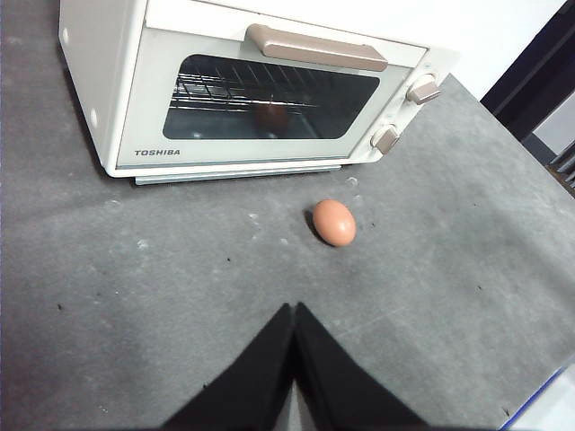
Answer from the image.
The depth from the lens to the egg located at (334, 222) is 460 millimetres.
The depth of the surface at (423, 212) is 608 millimetres.
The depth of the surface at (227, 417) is 69 millimetres.
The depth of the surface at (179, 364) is 319 millimetres.
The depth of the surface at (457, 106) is 960 millimetres.
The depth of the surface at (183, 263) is 377 millimetres.
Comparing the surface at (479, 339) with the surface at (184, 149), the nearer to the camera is the surface at (184, 149).
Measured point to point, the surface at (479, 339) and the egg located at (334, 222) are 224 millimetres apart.
